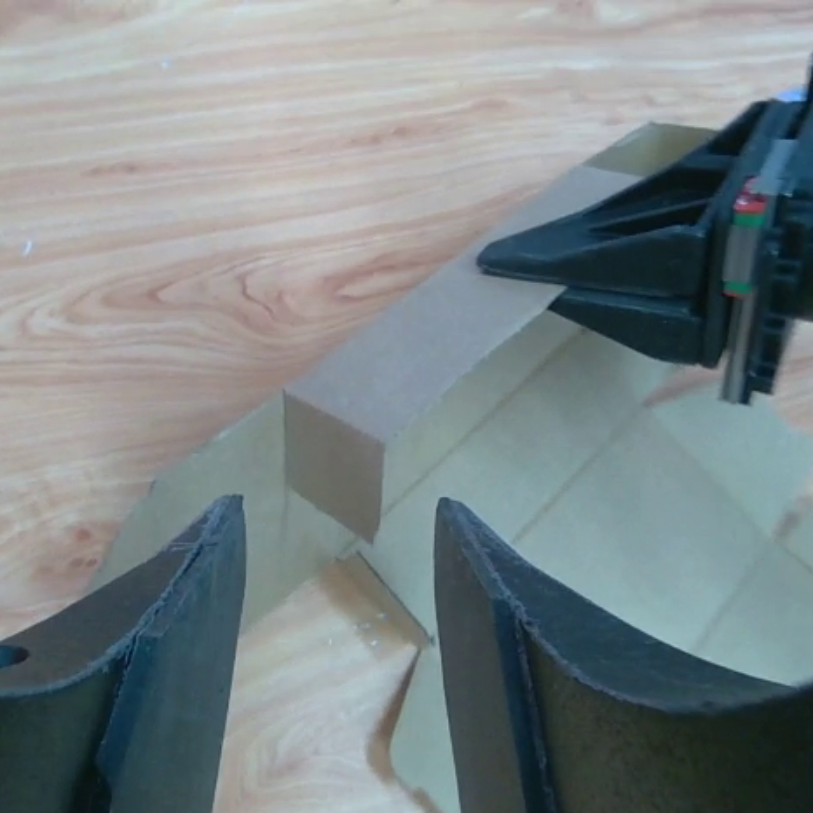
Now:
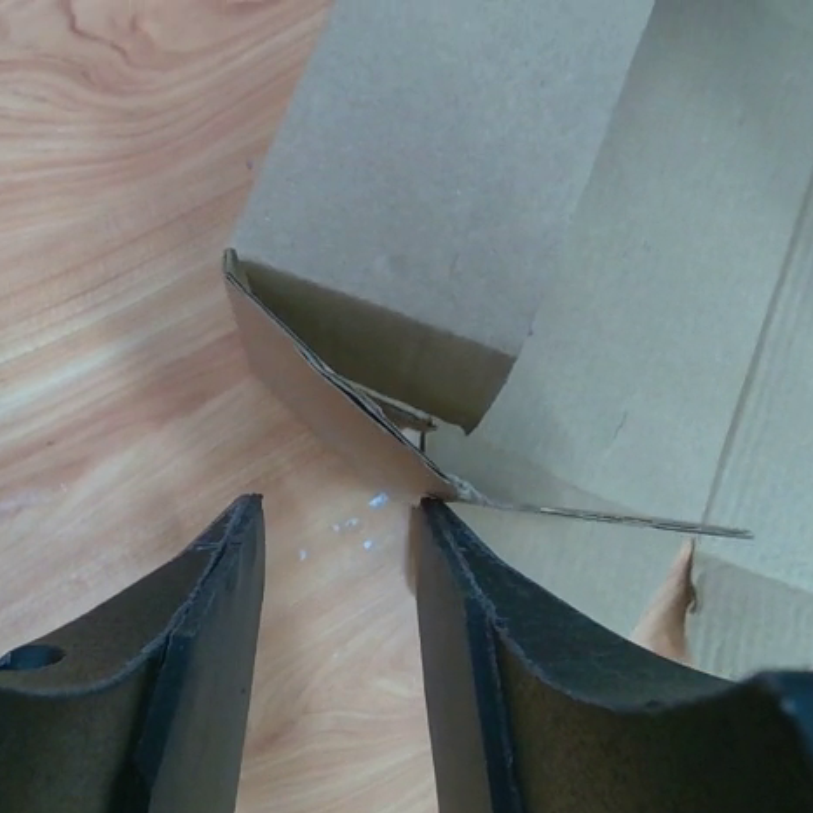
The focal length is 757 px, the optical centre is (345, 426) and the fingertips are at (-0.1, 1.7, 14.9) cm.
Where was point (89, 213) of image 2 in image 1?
[232, 399]
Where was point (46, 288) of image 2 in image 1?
[196, 440]
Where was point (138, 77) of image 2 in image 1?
[277, 327]
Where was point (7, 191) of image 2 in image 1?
[186, 377]
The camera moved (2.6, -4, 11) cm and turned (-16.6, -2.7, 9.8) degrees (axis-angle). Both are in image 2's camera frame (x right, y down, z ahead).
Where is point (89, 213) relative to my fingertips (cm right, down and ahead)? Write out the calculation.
Match in image 1: (232, 399)
Lens distortion: small
Corrected for the turn = (232, 399) rotated by (16.6, 2.7, -9.8) degrees = (241, 191)
Shift in x = 241 - 89 = 152 px
Pixels from centre = 241 - 345 = -104 px
Depth = (focal length * move right - pixels from centre * move ahead) / shift = (757 * 2.6 - (-104) * 11) / 152 = (1968.2 - (-1144)) / 152 = 3112.2 / 152 = 20.5 cm
Right of the camera = (x - centre x) * depth / focal length = (89 - 345) * 20.5 / 757 = -6.9 cm
Down from the camera = (y - centre y) * depth / focal length = (213 - 426) * 20.5 / 757 = -5.8 cm
From the fingertips = (right, down, depth) - fingertips = (-6.9, -5.8, 20.5) - (-0.1, 1.7, 14.9) = (-6.8, -7.5, 5.6) cm
Between the fingers? no
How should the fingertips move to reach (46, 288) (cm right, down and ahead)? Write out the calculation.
Match in image 1: (196, 440)
Lens distortion: small
Corrected for the turn = (196, 440) rotated by (16.6, 2.7, -9.8) degrees = (214, 241)
Shift in x = 214 - 46 = 168 px
Pixels from centre = 214 - 345 = -131 px
Depth = (focal length * move right - pixels from centre * move ahead) / shift = (757 * 2.6 - (-131) * 11) / 168 = (1968.2 - (-1441)) / 168 = 3409.2 / 168 = 20.3 cm
Right of the camera = (x - centre x) * depth / focal length = (46 - 345) * 20.3 / 757 = -8.0 cm
Down from the camera = (y - centre y) * depth / focal length = (288 - 426) * 20.3 / 757 = -3.7 cm
From the fingertips = (right, down, depth) - fingertips = (-8.0, -3.7, 20.3) - (-0.1, 1.7, 14.9) = (-7.9, -5.4, 5.4) cm
Between the fingers? no
